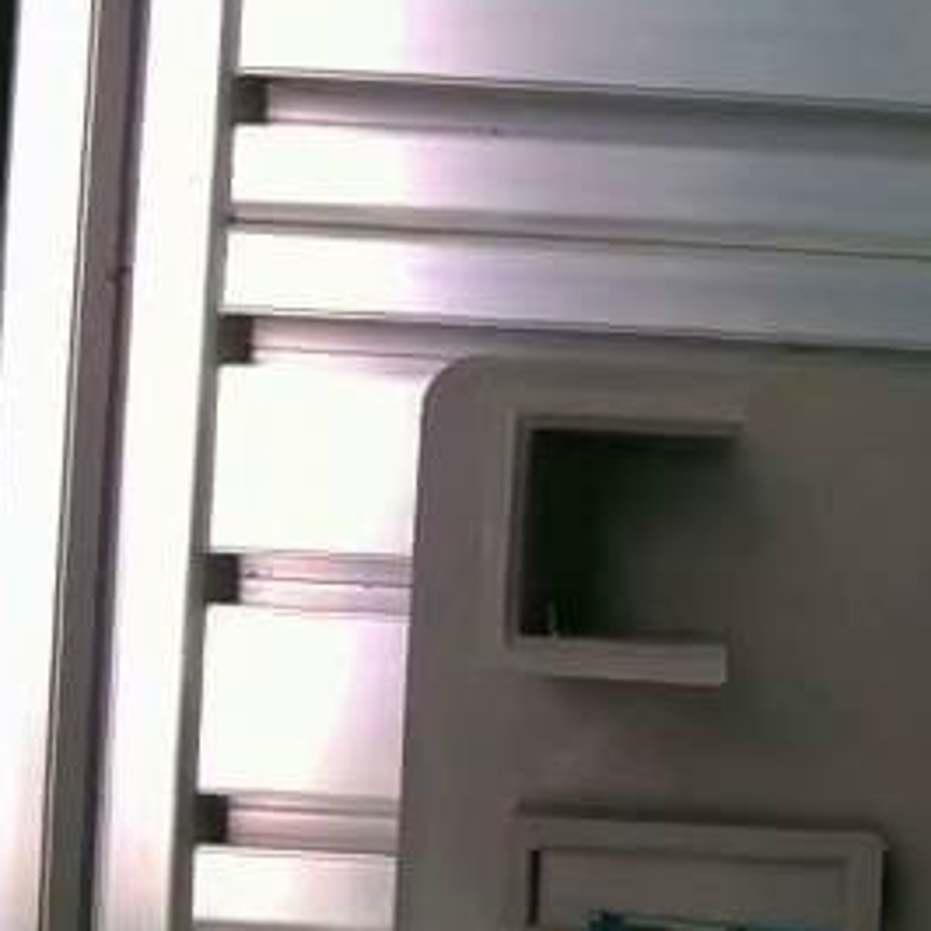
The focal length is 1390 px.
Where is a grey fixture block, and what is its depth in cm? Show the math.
Pixel: (575, 866)
Edge pixels: (510, 872), (881, 890)
Size in pixels = √((881 - 510)² + (890 - 872)²) = 371 px
Real size ≈ 5.7 cm
Depth = focal length × real size / size in pixels = 1390 × 5.7 / 371 = 21.4 cm
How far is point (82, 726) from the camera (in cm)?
23.1
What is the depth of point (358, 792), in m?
0.230
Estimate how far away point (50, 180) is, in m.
0.229
